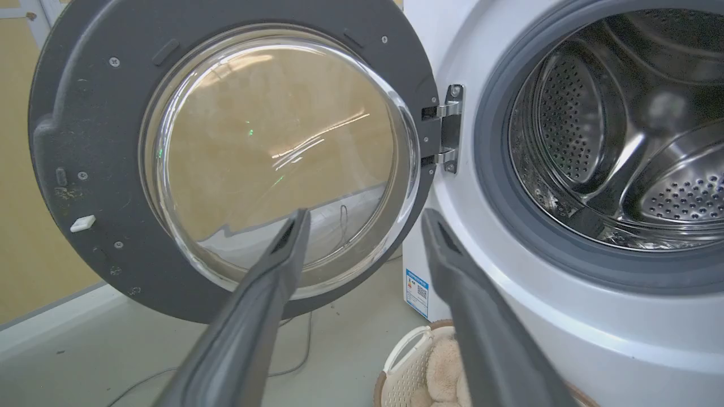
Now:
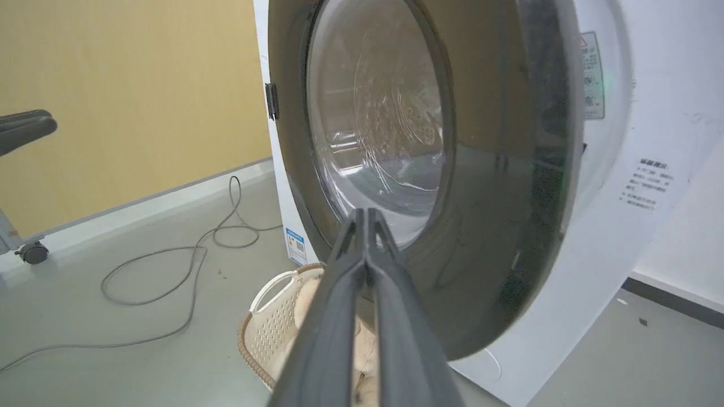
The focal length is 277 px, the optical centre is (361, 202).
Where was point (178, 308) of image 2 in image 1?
[295, 341]
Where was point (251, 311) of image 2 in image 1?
[385, 371]
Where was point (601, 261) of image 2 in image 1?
out of view
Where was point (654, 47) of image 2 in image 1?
out of view
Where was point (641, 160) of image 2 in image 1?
out of view
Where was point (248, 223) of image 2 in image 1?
hidden
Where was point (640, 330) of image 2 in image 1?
out of view
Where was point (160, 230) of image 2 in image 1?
hidden
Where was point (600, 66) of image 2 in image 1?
out of view
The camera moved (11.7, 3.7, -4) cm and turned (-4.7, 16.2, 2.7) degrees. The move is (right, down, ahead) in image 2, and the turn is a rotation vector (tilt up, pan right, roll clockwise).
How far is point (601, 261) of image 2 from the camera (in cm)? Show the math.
Match in image 1: out of view, so can't triangulate
Depth ≈ 29.0 cm
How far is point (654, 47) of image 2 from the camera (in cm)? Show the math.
Match in image 1: out of view, so can't triangulate
Depth ≈ 20.3 cm
